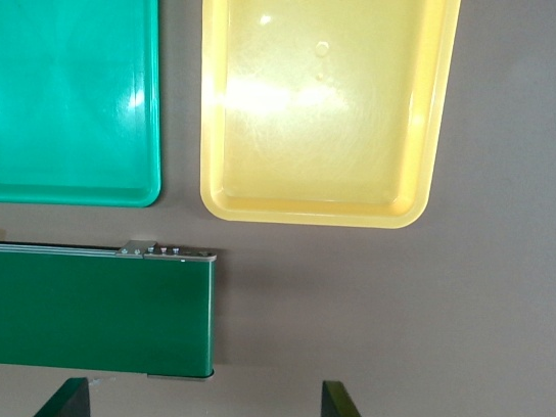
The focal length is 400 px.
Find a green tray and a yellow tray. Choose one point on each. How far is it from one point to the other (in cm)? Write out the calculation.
Green tray: pixel (52, 79), depth ≈ 47.0 cm
Yellow tray: pixel (322, 96), depth ≈ 45.5 cm
Gap in the image plane ≈ 32.0 cm
Depth gap = 47.0 − 45.5 = 1.5 cm
Straight-line distance = √(gap in the image plane² + depth gap²) = √(32.0² + 1.5²) = 32.0 cm
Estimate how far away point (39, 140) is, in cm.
49.0
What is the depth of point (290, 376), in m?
0.56
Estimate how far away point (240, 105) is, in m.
0.46
